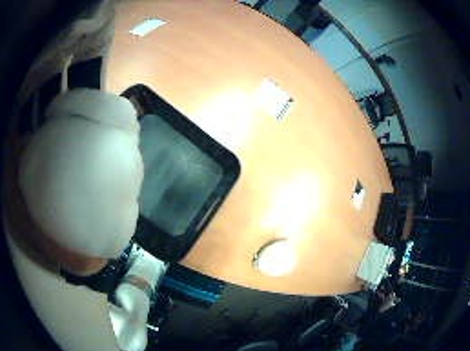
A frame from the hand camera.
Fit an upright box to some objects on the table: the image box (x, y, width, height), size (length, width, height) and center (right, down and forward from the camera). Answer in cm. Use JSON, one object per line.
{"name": "white round object", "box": [253, 240, 44, 36], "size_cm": [12.8, 10.6, 10.5], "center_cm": [13.0, 29.0, 40.7]}

